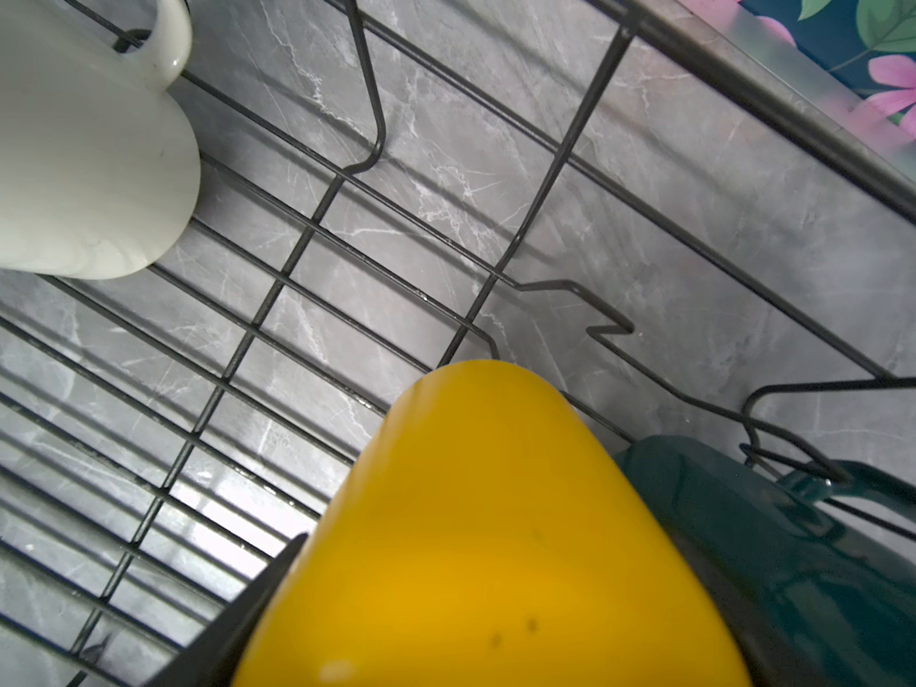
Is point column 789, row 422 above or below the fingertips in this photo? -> Above.
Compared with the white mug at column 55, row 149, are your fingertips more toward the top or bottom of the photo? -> Bottom.
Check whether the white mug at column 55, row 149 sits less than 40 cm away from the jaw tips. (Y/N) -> Y.
